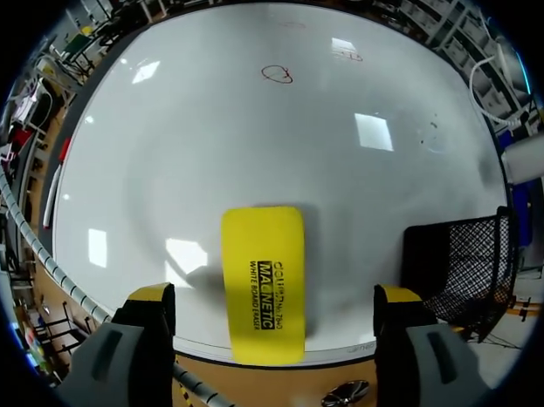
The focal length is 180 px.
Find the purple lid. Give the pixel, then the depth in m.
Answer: This image doesn't seem to have a purple lid in it.
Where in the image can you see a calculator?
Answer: This image doesn't seem to have a calculator in it.
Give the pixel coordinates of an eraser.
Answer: <262, 283>
